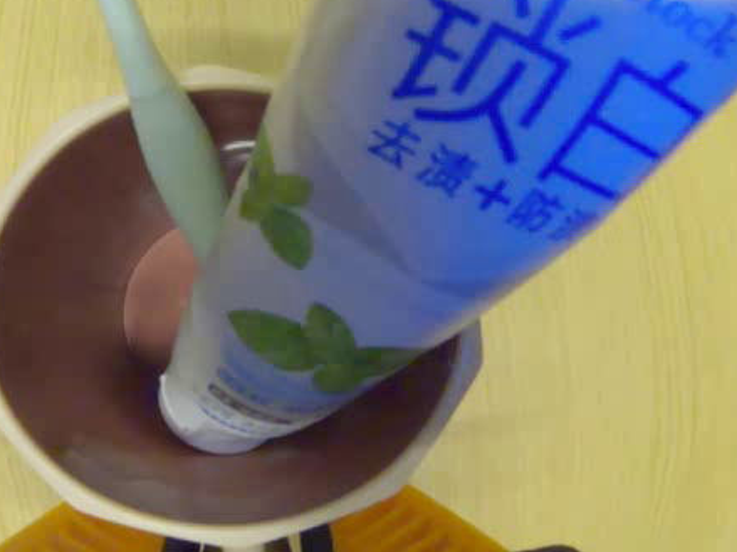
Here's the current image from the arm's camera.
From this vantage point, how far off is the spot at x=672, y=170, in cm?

about 25 cm

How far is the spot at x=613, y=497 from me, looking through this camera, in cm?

about 23 cm

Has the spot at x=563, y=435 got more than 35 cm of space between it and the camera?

no

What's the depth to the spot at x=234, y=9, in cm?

about 19 cm

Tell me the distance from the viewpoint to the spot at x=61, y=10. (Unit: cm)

about 17 cm

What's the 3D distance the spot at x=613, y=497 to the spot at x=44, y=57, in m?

about 0.35 m

